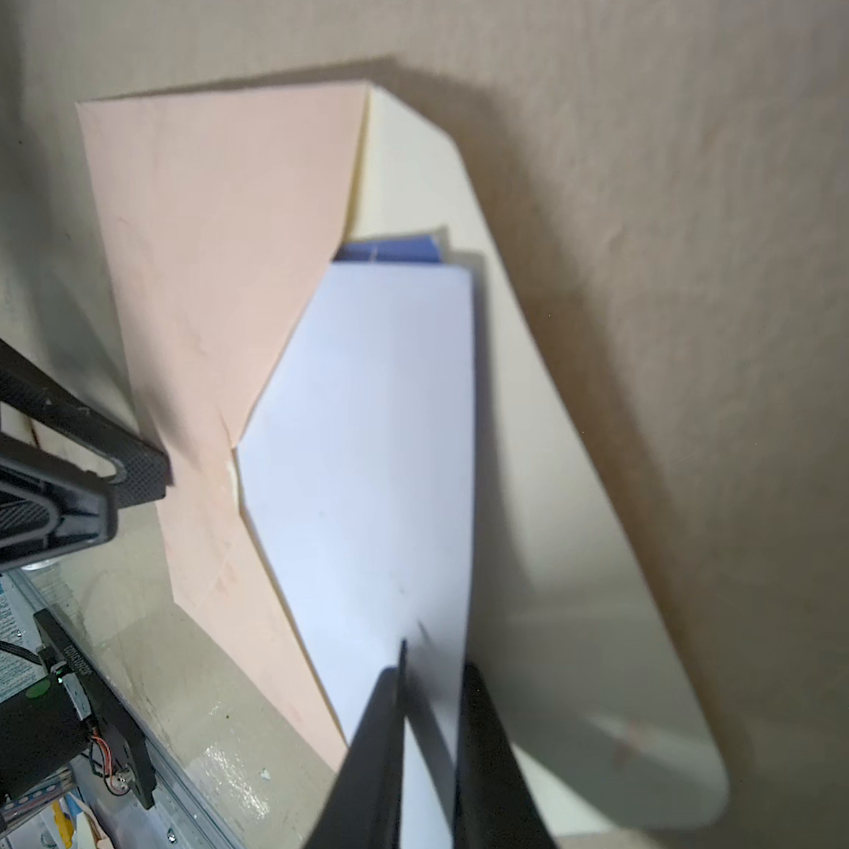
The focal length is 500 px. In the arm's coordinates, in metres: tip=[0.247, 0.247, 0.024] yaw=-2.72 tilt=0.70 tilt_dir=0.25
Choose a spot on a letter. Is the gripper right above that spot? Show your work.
Letter: pixel (372, 454)
Where the gripper would land: (441, 680)
Error right in the image ≈ -0.014 m
Error up in the image ≈ 0.042 m
Image right, in the arm's axes = (cos(yaw), sin(yaw)) = (cos(-2.72), sin(-2.72)) = (-0.912, -0.409)
Image up, in the arm's axes = (-sin(yaw), cos(yaw)) = (0.409, -0.912)
Move = error right · image right + error up · image up = -0.014 · (-0.912, -0.409) + 0.042 · (0.409, -0.912) = (0.030, -0.033) m
Goal = tip + move = (0.247, 0.247) + (0.030, -0.033) = (0.277, 0.214) m
Length of the move = √(0.030² + (-0.033)²) = 0.045 m
Lined up (within 0.02 m)? 0.045 ≥ 0.02, so no
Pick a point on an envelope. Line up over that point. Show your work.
Envelope: pixel (212, 248)
Where the gripper would land: (441, 680)
Error right in the image ≈ -0.053 m
Error up in the image ≈ 0.074 m
Image right, in the arm's axes = (cos(yaw), sin(yaw)) = (cos(-2.72), sin(-2.72)) = (-0.912, -0.409)
Image up, in the arm's axes = (-sin(yaw), cos(yaw)) = (0.409, -0.912)
Move = error right · image right + error up · image up = -0.053 · (-0.912, -0.409) + 0.074 · (0.409, -0.912) = (0.079, -0.046) m
Goal = tip + move = (0.247, 0.247) + (0.079, -0.046) = (0.326, 0.201) m
Length of the move = √(0.079² + (-0.046)²) = 0.091 m
Lined up to begin with (within 0.02 m)? 0.091 ≥ 0.02, so no
